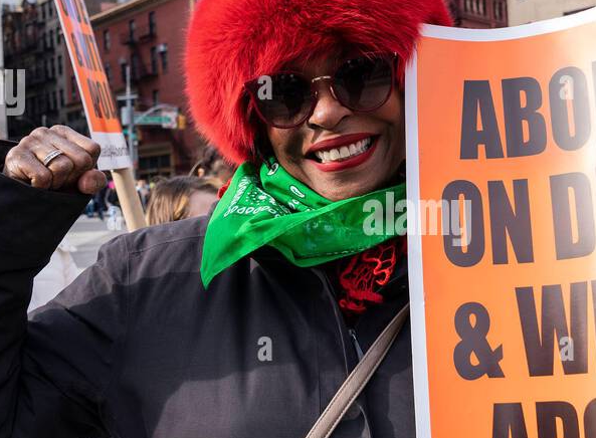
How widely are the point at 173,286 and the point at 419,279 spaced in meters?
0.43

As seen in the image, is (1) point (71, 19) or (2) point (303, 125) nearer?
(2) point (303, 125)

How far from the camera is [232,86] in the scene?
173cm

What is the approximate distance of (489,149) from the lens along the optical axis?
165 centimetres

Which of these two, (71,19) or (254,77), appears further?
(71,19)

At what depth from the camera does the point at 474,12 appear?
69624 mm

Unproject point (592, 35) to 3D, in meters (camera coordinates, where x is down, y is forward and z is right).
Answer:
(-0.33, 1.62, 0.52)

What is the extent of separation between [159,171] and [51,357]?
65.6m

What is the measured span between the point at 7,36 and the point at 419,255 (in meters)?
84.6

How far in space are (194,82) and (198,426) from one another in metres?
0.71

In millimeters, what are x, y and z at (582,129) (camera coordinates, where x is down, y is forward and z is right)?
(-159, 1602, 498)

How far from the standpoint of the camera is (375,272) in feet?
5.30

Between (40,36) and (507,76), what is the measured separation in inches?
3215

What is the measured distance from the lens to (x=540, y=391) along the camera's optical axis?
1.51 m

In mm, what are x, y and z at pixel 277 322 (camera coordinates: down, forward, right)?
(175, 1580, -33)

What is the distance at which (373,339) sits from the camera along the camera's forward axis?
159cm

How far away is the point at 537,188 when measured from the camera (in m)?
1.61

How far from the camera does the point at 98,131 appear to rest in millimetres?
3453

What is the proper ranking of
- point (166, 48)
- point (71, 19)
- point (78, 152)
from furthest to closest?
point (166, 48), point (71, 19), point (78, 152)

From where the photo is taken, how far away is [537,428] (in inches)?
59.3

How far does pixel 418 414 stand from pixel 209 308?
398 mm

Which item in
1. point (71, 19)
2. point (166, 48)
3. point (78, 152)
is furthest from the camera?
point (166, 48)

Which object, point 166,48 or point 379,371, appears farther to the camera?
point 166,48
